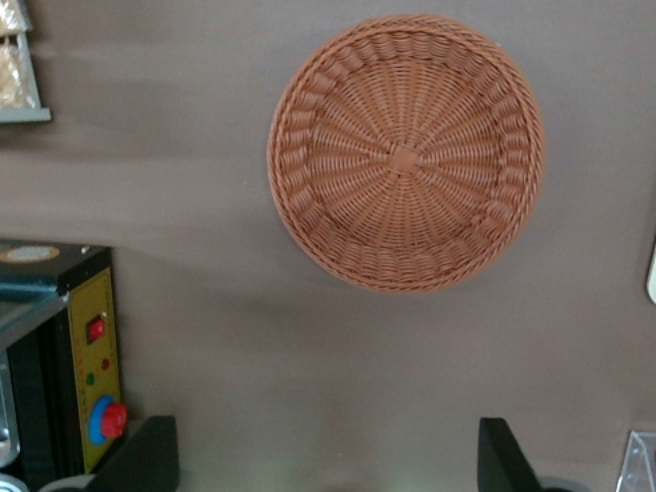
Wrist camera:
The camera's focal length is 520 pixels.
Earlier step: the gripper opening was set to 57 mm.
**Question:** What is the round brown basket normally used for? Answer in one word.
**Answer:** Holding

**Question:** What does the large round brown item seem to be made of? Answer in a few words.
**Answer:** Woven wicker or rattan

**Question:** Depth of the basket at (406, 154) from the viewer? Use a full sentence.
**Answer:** From the lens, the basket at (406, 154) is about 58.8 centimetres away.

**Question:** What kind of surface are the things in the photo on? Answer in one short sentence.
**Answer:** They are on a plain, smooth grey surface.

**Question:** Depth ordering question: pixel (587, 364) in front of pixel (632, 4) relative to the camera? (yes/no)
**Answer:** No.

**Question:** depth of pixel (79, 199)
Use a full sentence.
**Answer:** The camera is separated from pixel (79, 199) by 64.2 centimetres.

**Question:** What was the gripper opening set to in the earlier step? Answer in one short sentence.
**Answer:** The gripper opening was set to 57 mm.

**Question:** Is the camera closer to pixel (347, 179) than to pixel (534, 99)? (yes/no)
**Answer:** No.

